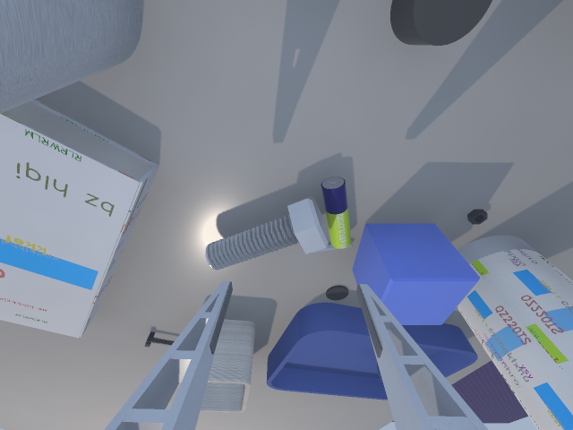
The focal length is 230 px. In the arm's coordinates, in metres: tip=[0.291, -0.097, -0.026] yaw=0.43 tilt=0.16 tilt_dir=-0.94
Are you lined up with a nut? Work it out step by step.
Nut: at (477, 216)
Where the gripper would land: (291, 238)
Gap right in the image ≈ 0.133 m
Gap up in the image ≈ 0.000 m
Image right, in the arm's axes = (cos(yaw), sin(yaw)) = (cos(0.43), sin(0.43)) = (0.909, 0.417)
Image up, in the arm's axes = (-sin(yaw), cos(yaw)) = (-0.417, 0.909)
Move = gap right · image right + gap up · image up = 0.133 · (0.909, 0.417) + 0.000 · (-0.417, 0.909) = (0.121, 0.055) m
New position = tip + move = (0.291, -0.097) + (0.121, 0.055) = (0.412, -0.042) m
Length of the move = √(0.121² + 0.055²) = 0.133 m
Lined up (within 0.02 m)? 0.133 ≥ 0.02, so no
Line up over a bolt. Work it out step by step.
Bolt: at (272, 236)
Where the gripper would land: (291, 238)
Gap right in the image ≈ -0.012 m
Gap up in the image ≈ 0.002 m
Image right, in the arm's axes = (cos(yaw), sin(yaw)) = (cos(0.43), sin(0.43)) = (0.909, 0.417)
Image up, in the arm's axes = (-sin(yaw), cos(yaw)) = (-0.417, 0.909)
Move = gap right · image right + gap up · image up = -0.012 · (0.909, 0.417) + 0.002 · (-0.417, 0.909) = (-0.012, -0.003) m
New position = tip + move = (0.291, -0.097) + (-0.012, -0.003) = (0.279, -0.100) m
Length of the move = √((-0.012)² + (-0.003)²) = 0.012 m
Lined up before the move (within 0.02 m)? 0.012 < 0.02, so yes
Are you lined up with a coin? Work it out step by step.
Coin: at (337, 293)
Where the gripper would land: (291, 238)
Gap right in the image ≈ 0.044 m
Gap up in the image ≈ -0.088 m
Image right, in the arm's axes = (cos(yaw), sin(yaw)) = (cos(0.43), sin(0.43)) = (0.909, 0.417)
Image up, in the arm's axes = (-sin(yaw), cos(yaw)) = (-0.417, 0.909)
Move = gap right · image right + gap up · image up = 0.044 · (0.909, 0.417) + (-0.088) · (-0.417, 0.909) = (0.077, -0.062) m
New position = tip + move = (0.291, -0.097) + (0.077, -0.062) = (0.368, -0.159) m
Length of the move = √(0.077² + (-0.062)²) = 0.099 m
Lined up (within 0.02 m)? 0.099 ≥ 0.02, so no
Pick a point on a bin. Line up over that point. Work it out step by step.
Bin: at (230, 368)
Where the gripper would land: (291, 238)
Gap right in the image ≈ -0.053 m
Gap up in the image ≈ -0.137 m
Image right, in the arm's axes = (cos(yaw), sin(yaw)) = (cos(0.43), sin(0.43)) = (0.909, 0.417)
Image up, in the arm's axes = (-sin(yaw), cos(yaw)) = (-0.417, 0.909)
Move = gap right · image right + gap up · image up = -0.053 · (0.909, 0.417) + (-0.137) · (-0.417, 0.909) = (0.009, -0.147) m
New position = tip + move = (0.291, -0.097) + (0.009, -0.147) = (0.300, -0.244) m
Length of the move = √(0.009² + (-0.147)²) = 0.147 m
Lined up before the move (within 0.02 m)? 0.147 ≥ 0.02, so no
